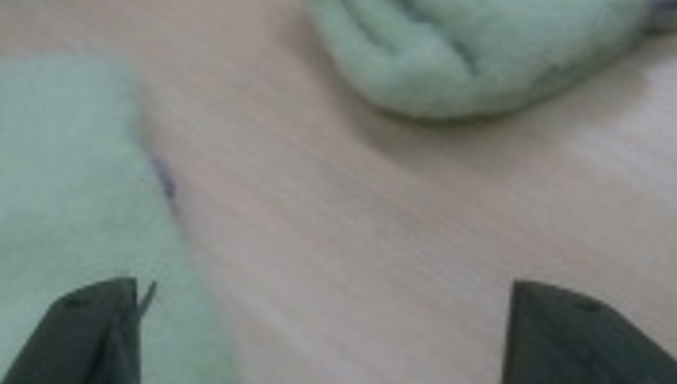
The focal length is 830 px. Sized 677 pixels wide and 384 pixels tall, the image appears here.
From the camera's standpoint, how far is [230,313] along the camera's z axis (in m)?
0.171

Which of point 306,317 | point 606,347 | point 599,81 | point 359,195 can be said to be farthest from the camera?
point 599,81

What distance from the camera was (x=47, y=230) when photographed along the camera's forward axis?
0.507ft

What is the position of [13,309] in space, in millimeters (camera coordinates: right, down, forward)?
(-60, 21, 145)

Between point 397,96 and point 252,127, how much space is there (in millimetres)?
36

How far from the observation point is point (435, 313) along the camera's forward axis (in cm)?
17.3

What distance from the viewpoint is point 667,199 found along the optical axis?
0.641 ft

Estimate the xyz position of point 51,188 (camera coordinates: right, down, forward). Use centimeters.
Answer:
(-5.7, -0.1, 16.1)

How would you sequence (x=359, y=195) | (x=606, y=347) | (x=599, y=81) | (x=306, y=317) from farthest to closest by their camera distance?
(x=599, y=81)
(x=359, y=195)
(x=306, y=317)
(x=606, y=347)

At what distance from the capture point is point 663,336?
0.172 meters

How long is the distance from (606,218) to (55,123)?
123 millimetres

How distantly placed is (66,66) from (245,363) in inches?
3.28

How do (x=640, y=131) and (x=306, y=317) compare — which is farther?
(x=640, y=131)

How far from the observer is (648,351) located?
8.2 cm

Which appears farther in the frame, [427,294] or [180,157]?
[180,157]

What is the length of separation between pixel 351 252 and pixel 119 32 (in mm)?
95

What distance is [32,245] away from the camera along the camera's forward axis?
153 mm

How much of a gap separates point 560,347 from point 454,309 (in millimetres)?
88

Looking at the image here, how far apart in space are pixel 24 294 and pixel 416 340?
0.078 metres

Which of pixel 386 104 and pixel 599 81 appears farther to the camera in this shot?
pixel 599 81

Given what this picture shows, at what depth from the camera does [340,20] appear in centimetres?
20.9

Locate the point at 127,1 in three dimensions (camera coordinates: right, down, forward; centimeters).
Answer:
(-5.9, -5.3, 23.3)

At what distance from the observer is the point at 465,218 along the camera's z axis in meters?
0.189
